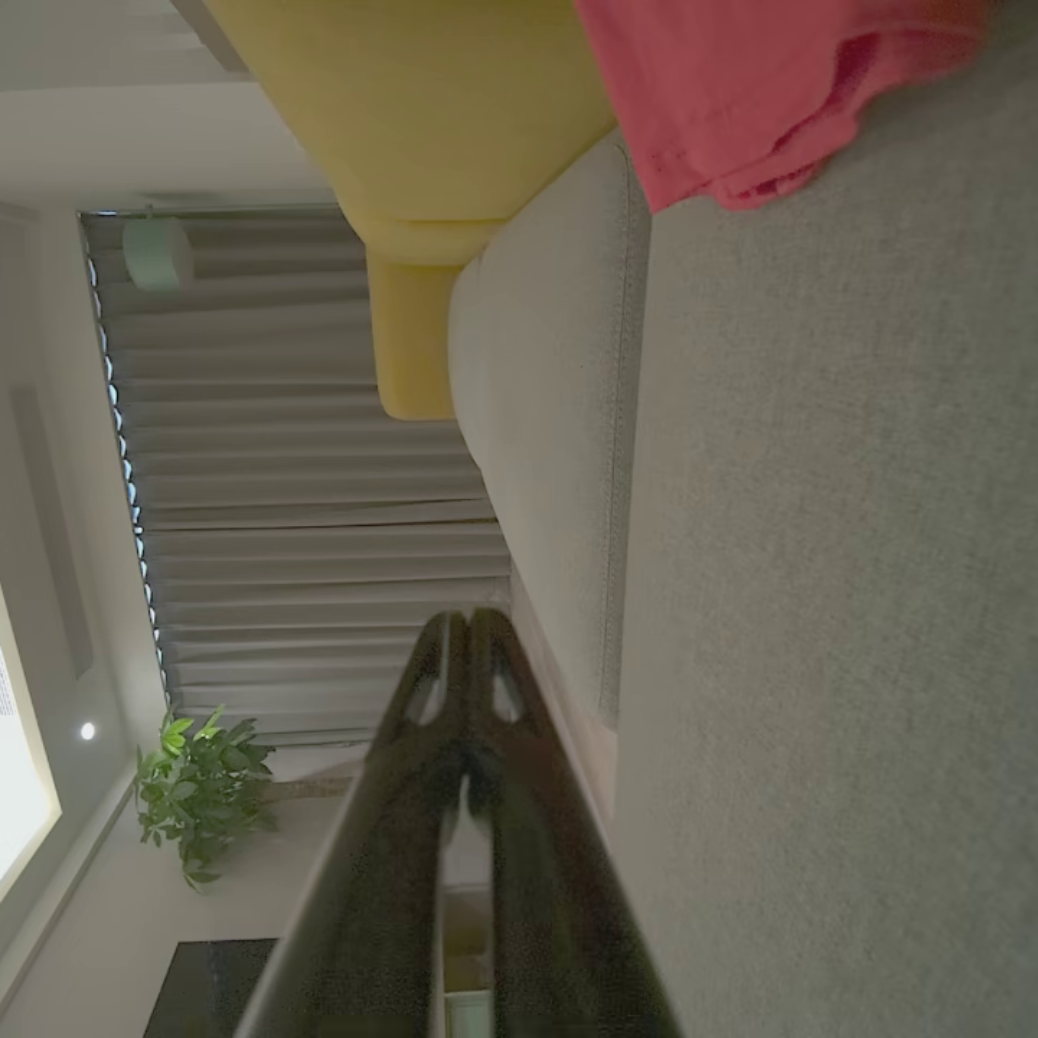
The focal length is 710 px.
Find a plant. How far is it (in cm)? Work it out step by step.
Pixel: (201, 783)
Edge pixels: (144, 841), (256, 744)
Apparent size = sqrt((256 - 144)^2 + (841 - 744)^2) = 148 px
Actual size ≈ 69.4 cm
Depth = focal length * actual size / apparent size = 710 * 69.4 / 148 = 332.9 cm
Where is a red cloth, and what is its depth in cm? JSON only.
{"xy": [744, 77], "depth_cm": 17.2}
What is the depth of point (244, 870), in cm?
336.1
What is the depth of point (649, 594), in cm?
34.4
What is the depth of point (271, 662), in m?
4.13
